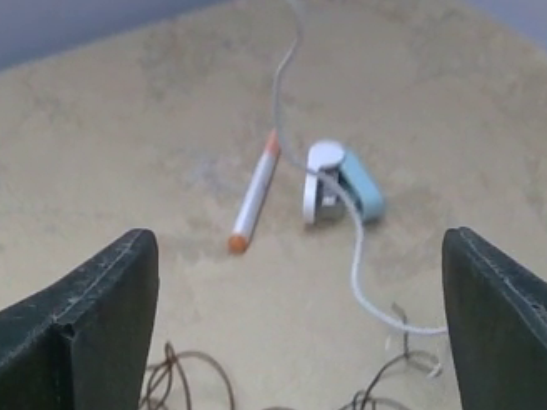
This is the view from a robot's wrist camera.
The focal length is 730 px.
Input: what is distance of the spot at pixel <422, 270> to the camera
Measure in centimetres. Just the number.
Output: 47.3
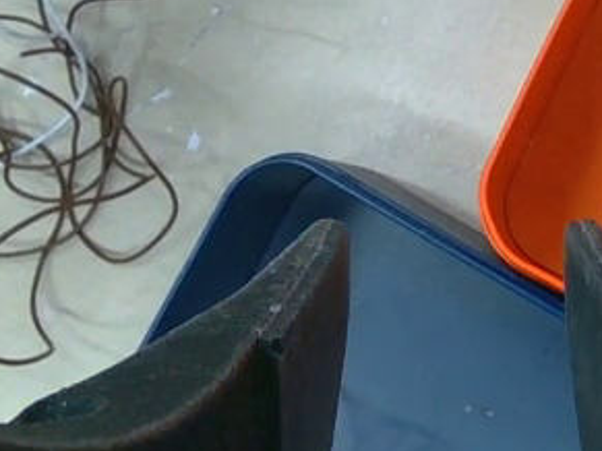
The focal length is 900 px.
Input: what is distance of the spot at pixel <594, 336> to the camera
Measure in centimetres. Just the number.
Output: 11.0
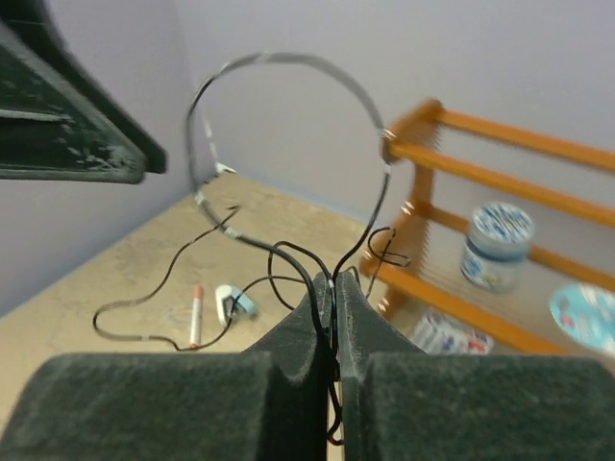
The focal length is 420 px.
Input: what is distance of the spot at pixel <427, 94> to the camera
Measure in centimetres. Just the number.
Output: 56.7
